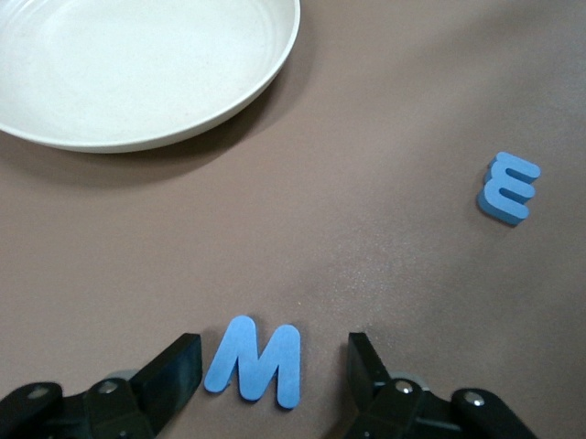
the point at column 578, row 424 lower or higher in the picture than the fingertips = lower
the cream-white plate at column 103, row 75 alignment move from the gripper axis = left: 10.7 centimeters, then up: 14.7 centimeters
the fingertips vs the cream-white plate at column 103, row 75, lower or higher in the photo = lower
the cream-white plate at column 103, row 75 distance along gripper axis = 6.2 centimeters
